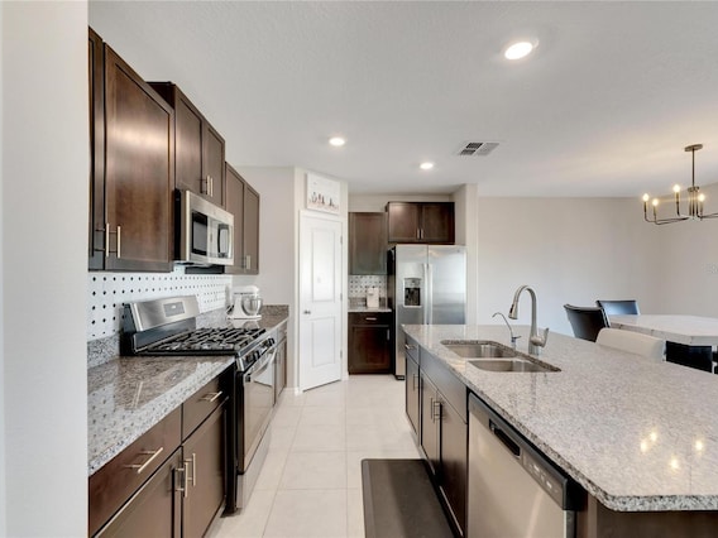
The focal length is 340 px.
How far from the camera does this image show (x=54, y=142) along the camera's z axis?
56cm

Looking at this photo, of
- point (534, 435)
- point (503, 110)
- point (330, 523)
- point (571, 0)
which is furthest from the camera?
point (503, 110)

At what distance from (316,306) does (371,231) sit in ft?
4.67

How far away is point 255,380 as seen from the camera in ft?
6.78

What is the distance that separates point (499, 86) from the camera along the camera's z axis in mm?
2221

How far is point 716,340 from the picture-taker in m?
2.82

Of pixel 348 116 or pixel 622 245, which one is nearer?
pixel 348 116

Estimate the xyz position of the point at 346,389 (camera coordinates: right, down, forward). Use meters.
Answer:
(-0.15, 1.41, 3.95)

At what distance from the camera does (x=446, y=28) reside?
1.69 m

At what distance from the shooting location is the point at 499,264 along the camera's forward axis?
547 cm

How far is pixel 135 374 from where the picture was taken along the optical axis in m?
1.38

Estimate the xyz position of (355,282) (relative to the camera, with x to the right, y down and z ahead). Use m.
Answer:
(-0.06, 0.20, 5.06)

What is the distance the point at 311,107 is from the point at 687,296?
6.05 meters

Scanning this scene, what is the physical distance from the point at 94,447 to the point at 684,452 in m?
1.45

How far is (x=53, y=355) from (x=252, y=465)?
1.80 metres

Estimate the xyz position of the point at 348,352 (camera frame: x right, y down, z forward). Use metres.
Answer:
(-0.15, 1.13, 4.53)

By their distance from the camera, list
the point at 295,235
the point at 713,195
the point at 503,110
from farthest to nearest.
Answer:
the point at 713,195, the point at 295,235, the point at 503,110

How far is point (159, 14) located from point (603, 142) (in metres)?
3.57

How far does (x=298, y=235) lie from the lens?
3835mm

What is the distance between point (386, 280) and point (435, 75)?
332 centimetres

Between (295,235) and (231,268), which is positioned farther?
(295,235)

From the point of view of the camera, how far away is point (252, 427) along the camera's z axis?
2.00 meters

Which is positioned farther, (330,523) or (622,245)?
(622,245)
